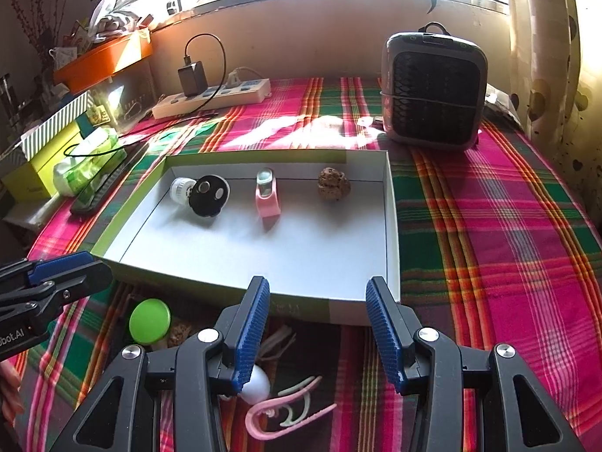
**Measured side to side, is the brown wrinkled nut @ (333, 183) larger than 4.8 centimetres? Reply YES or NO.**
NO

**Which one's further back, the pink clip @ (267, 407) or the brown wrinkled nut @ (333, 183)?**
brown wrinkled nut

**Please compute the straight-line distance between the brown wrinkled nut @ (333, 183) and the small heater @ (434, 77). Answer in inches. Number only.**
6.2

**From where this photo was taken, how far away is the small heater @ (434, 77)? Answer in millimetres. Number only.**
230

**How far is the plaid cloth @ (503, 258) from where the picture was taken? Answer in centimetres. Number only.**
18.0

